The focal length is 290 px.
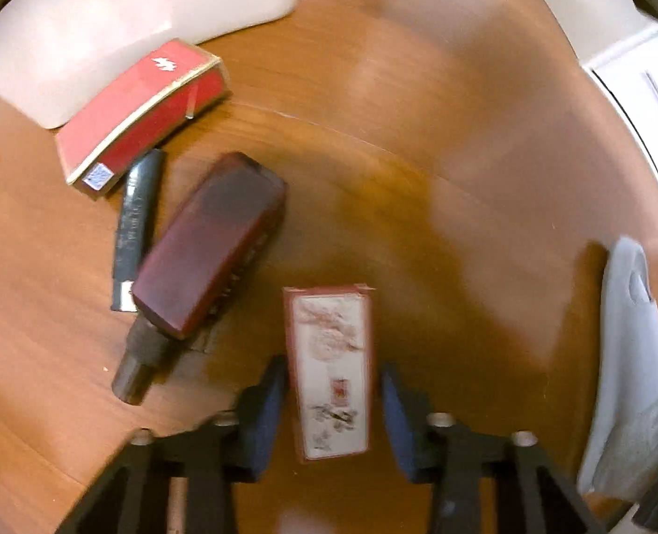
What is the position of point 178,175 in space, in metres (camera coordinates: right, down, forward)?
(-0.078, -0.050, 0.132)

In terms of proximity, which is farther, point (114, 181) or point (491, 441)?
point (114, 181)

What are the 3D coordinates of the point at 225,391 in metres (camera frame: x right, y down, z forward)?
(-0.051, 0.061, 0.127)

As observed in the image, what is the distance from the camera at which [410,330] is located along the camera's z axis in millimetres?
149

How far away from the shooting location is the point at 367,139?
0.156m

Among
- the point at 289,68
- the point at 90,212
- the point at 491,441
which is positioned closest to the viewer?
the point at 491,441

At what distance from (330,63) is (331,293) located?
156 mm

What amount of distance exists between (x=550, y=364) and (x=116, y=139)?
318 mm

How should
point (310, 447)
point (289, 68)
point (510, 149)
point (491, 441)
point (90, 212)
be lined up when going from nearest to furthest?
point (491, 441) < point (310, 447) < point (90, 212) < point (289, 68) < point (510, 149)

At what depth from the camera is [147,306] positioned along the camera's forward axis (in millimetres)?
93

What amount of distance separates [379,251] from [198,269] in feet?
0.298

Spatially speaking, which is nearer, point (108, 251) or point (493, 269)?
point (108, 251)

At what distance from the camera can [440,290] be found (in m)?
0.155

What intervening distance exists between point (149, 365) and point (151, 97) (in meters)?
0.125

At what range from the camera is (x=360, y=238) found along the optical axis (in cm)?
14.9

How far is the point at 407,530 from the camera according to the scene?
13.6cm

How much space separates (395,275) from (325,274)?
3.8cm

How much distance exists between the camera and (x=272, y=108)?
14.7cm

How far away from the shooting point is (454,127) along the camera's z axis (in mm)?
172

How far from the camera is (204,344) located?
0.417 feet

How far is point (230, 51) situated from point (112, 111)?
9.4 centimetres

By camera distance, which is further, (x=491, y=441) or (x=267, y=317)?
(x=267, y=317)

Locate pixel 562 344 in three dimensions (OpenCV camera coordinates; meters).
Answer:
(0.200, 0.061, 0.179)
